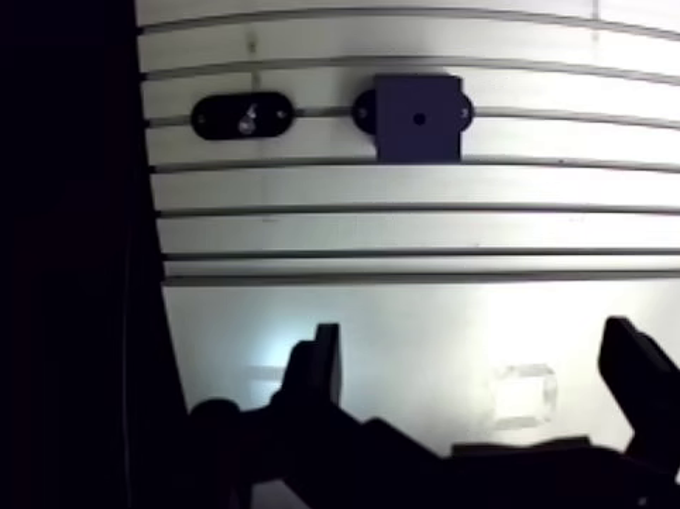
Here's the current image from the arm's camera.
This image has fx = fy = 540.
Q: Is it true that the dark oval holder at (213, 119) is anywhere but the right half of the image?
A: yes
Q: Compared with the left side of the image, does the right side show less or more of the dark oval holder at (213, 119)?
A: less
